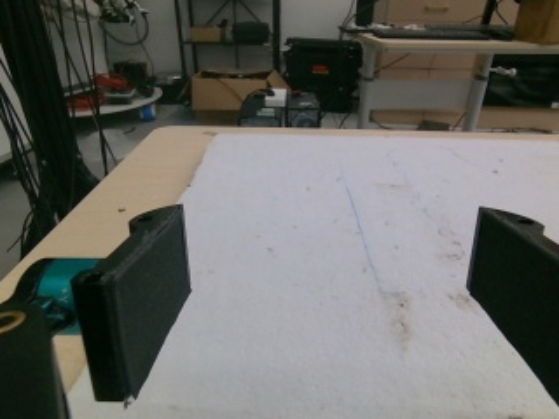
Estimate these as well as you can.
Operator: Tell me if the point at 193,61 is farther away than the point at 537,156.
[A] No
[B] Yes
Robot: [B]
Operator: Say the depth of the point at 227,285.
[A] 0.14 metres
[B] 0.33 metres
[C] 0.21 metres
Robot: [C]
Operator: dist the point at 371,28 to the point at 193,61?
[A] 0.28 metres
[B] 0.53 metres
[C] 1.86 metres
[D] 0.99 metres
Robot: [C]
Operator: What's the camera's distance to the point at 79,93?
[A] 2.37 metres
[B] 1.18 metres
[C] 4.74 metres
Robot: [A]
Operator: Checking: how far is the point at 371,28 from my camera right now?
[A] 1.53 metres
[B] 2.80 metres
Robot: [A]
Operator: need distance the point at 200,103 to the point at 227,285
[A] 2.37 metres
[B] 4.95 metres
[C] 0.54 metres
[D] 1.13 metres
Robot: [A]
Operator: Let me check the distance from the point at 537,156 to the point at 280,61.
[A] 2.71 metres
[B] 1.87 metres
Robot: [A]
